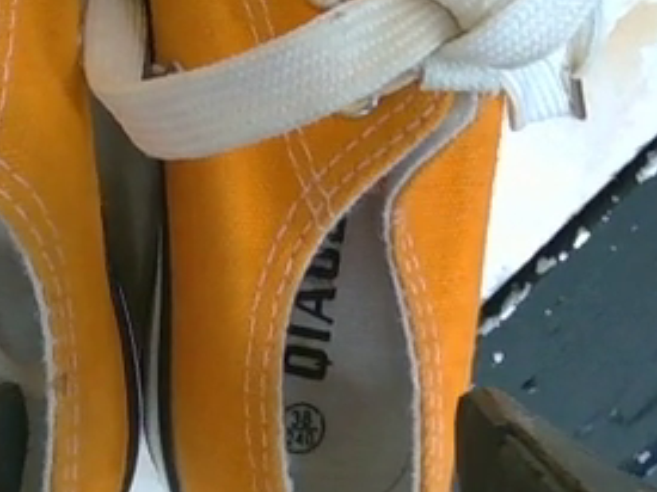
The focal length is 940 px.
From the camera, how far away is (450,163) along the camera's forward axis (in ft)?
0.471

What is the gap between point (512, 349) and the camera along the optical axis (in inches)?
8.97

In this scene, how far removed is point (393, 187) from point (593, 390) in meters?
0.119

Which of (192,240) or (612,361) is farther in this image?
(612,361)

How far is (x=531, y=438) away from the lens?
0.120 m

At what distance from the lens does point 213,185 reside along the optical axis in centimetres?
14.1

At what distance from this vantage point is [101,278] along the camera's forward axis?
144 mm

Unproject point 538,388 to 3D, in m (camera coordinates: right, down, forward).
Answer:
(0.051, 0.035, 0.231)

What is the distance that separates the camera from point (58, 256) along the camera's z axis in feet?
0.423

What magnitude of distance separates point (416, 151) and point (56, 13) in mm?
56

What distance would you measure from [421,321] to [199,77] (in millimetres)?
52

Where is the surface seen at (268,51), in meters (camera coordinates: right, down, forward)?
(-0.008, -0.025, 0.119)

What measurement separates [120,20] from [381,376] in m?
0.072

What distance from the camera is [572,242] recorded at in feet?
0.746

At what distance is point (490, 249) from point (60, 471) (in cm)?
12.2

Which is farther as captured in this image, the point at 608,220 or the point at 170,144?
the point at 608,220

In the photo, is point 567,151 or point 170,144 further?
point 567,151

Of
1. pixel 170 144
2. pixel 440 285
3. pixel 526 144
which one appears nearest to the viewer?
pixel 170 144

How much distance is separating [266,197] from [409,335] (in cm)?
3.1

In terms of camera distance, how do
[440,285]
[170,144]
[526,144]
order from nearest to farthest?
[170,144], [440,285], [526,144]

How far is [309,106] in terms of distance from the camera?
121mm

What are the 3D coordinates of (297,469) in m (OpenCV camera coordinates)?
(-0.006, 0.039, 0.162)

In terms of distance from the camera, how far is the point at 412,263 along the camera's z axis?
0.474 ft
